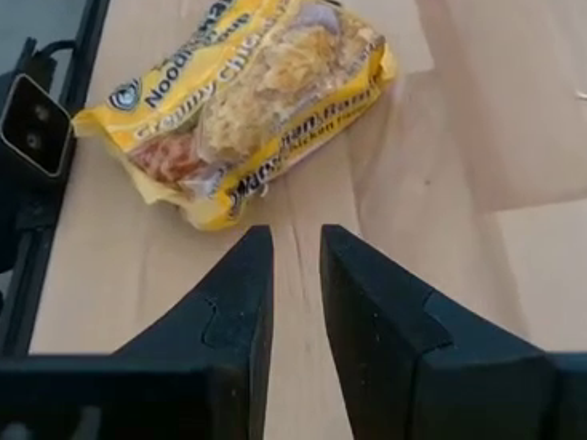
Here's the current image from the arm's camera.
[request] So how far away from us is the yellow packet at pixel (208, 125) in this picture?
[reply] About 21.7 centimetres.
[request] Measure longest side of the yellow packet at pixel (208, 125).
[reply] I'd say 12.1 centimetres.
